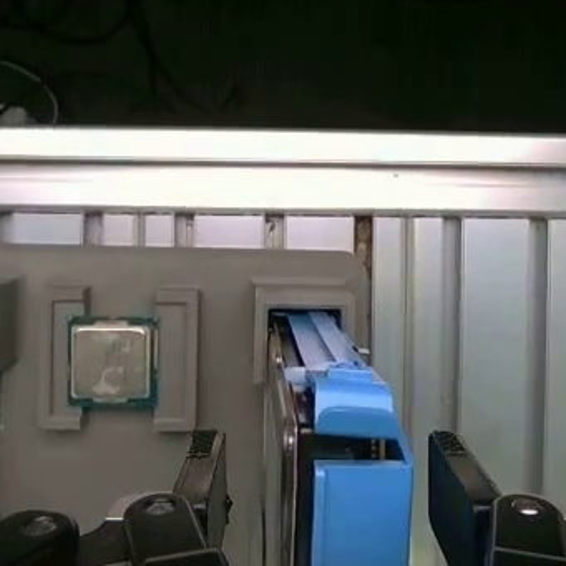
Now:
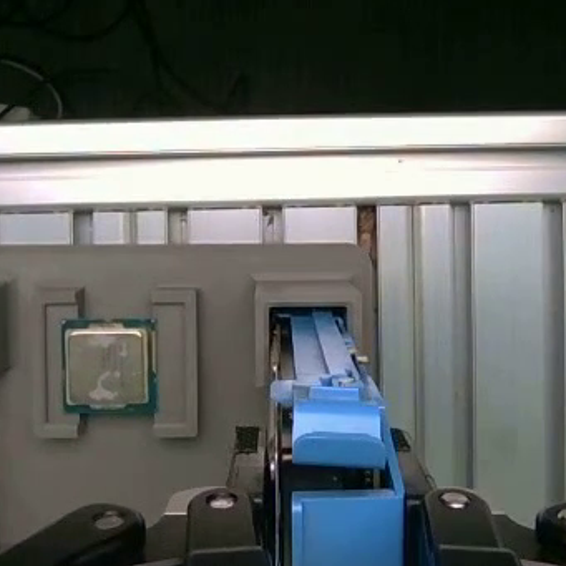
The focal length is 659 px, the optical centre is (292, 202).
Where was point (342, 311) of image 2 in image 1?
[337, 313]
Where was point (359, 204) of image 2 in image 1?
[357, 215]
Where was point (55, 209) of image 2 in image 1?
[68, 210]
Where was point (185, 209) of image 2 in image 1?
[191, 215]
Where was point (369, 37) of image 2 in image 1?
[364, 52]
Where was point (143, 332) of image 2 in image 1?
[146, 330]
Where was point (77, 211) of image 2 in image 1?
[88, 213]
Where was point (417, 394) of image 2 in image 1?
[405, 397]
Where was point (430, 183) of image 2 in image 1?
[425, 197]
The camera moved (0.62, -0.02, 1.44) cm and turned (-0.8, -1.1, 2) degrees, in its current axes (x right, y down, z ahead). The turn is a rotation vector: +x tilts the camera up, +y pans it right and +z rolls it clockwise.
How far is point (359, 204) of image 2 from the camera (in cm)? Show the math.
In image 1: (357, 215)
Lens distortion: small
Without the rotation = (357, 215) rotated by (0.8, 1.1, -2) degrees = (370, 203)
Shift in x = 370 - 359 = 11 px
Pixels from centre = 370 - 292 = 78 px
Depth = (focal length · move right - pixels from centre · move ahead) / shift = (659 · 0.62 - 78 · 1.44) / 11 = (408.58 - 112.32) / 11 = 296.26 / 11 = 26.9 cm
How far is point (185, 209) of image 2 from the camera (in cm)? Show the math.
In image 1: (191, 215)
Lens distortion: small
Without the rotation = (191, 215) rotated by (0.8, 1.1, -2) degrees = (204, 209)
Shift in x = 204 - 185 = 19 px
Pixels from centre = 204 - 292 = -88 px
Depth = (focal length · move right - pixels from centre · move ahead) / shift = (659 · 0.62 - (-88) · 1.44) / 19 = (408.58 - (-126.72)) / 19 = 535.3 / 19 = 28.2 cm
